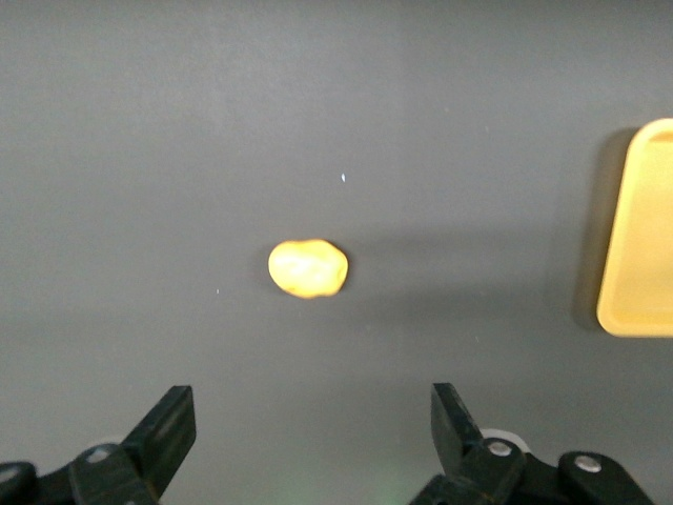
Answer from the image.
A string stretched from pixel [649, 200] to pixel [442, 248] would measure 258 mm.
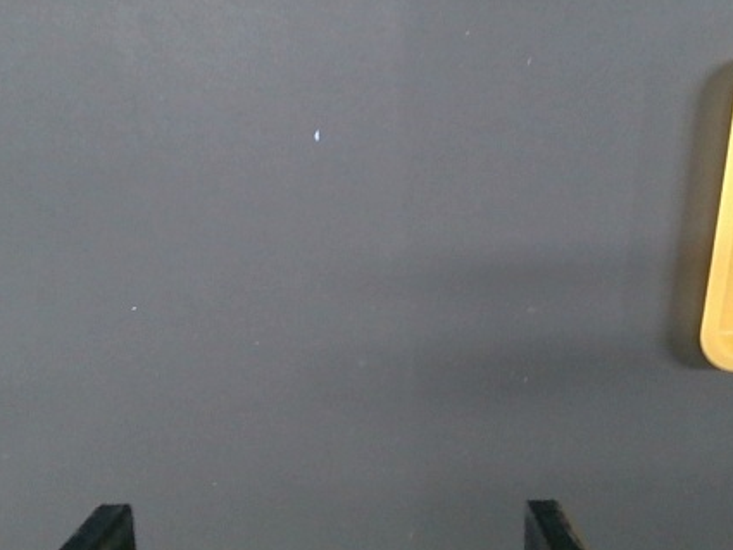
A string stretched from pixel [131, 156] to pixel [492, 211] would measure 301 mm.
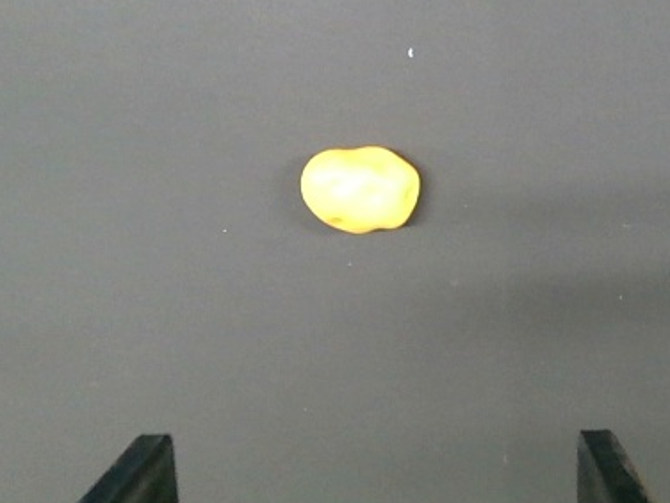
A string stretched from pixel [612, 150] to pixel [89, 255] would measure 460 mm.
